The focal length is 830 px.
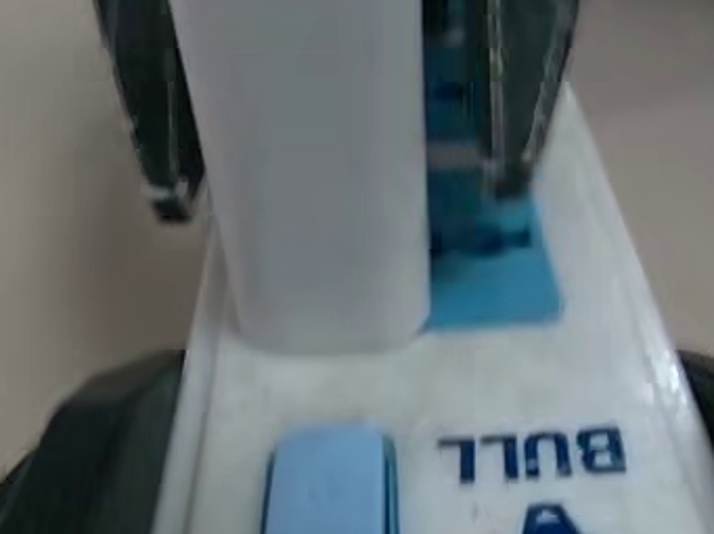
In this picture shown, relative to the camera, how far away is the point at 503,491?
81 mm

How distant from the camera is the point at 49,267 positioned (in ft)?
0.535

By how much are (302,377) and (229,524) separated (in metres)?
0.020

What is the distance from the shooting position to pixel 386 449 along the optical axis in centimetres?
8.4

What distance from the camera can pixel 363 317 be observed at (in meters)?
0.094

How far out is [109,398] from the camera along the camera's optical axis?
0.282ft

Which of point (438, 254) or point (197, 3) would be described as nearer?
point (197, 3)

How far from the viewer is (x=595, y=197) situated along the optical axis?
11.8 centimetres

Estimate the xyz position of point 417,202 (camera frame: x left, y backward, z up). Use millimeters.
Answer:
(-6, -89, 7)

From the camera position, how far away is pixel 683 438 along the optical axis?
0.274 ft

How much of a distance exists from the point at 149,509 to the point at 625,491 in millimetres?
47

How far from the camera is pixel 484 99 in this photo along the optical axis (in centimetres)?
8.8

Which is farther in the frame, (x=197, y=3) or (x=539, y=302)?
(x=539, y=302)

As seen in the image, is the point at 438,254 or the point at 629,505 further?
the point at 438,254

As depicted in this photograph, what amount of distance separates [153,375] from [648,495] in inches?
2.11

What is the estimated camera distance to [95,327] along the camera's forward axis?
14.9 cm

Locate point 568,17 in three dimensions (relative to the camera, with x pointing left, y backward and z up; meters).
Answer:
(-0.023, -0.090, 0.027)

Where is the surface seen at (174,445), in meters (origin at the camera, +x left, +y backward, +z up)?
(0.020, -0.088, -0.019)

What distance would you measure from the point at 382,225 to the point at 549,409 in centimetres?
2.7

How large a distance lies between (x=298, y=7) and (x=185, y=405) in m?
0.045

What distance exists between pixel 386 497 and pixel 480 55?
0.047m
